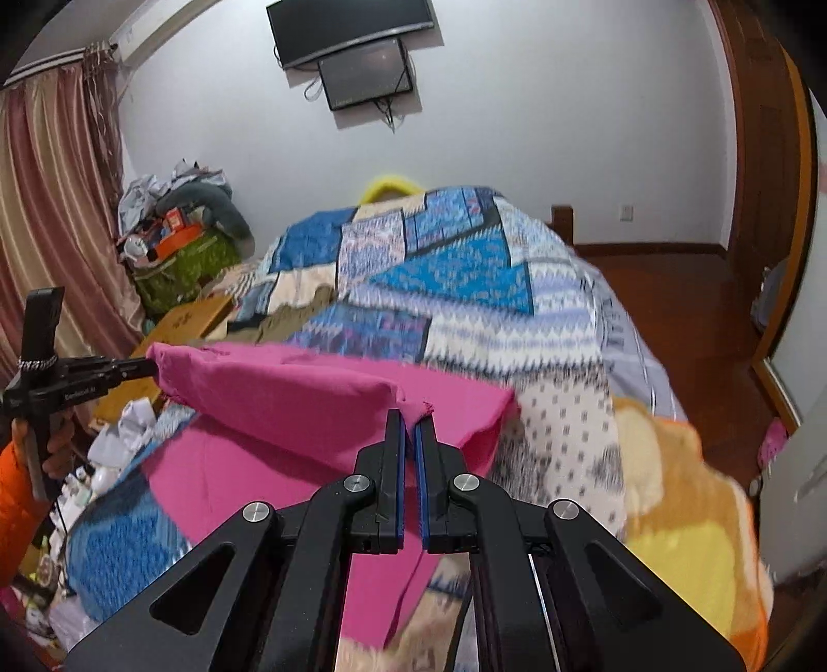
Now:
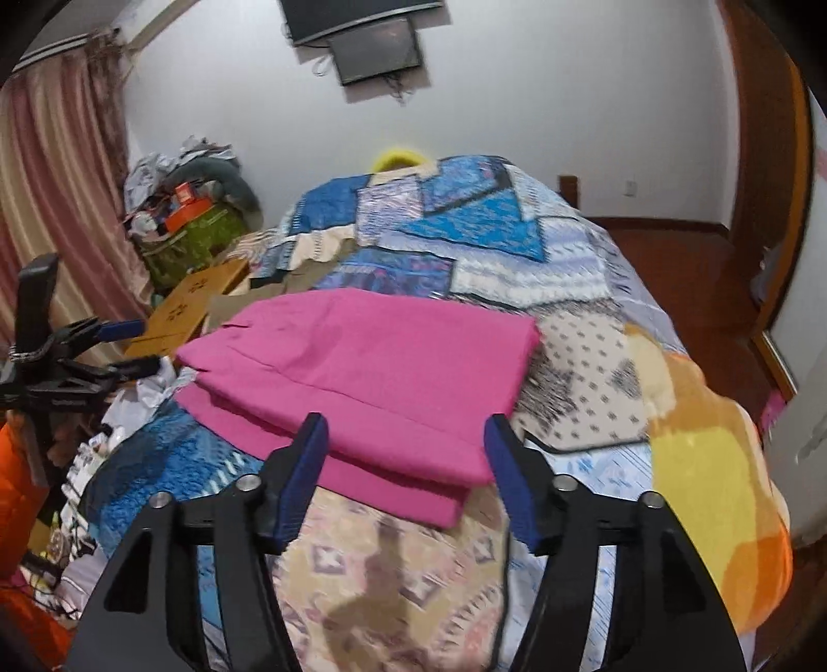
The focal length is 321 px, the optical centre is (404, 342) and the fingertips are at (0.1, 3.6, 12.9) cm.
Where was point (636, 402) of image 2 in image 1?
[616, 498]
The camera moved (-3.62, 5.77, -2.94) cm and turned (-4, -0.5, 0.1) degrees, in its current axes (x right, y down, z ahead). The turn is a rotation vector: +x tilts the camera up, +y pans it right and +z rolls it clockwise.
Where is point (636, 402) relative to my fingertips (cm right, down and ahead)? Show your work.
Same point in image 1: (616, 498)
Lens distortion: too large to triangulate
Depth by eye ≈ 23.6 cm
Right of the camera ≈ 21.5 cm
Down from the camera ≈ 5.6 cm
From the fingertips = (right, down, depth) − fingertips = (21.5, 5.6, 23.6) − (0.1, 3.6, 12.9) = (21.4, 2.0, 10.7) cm
Between the fingers? no
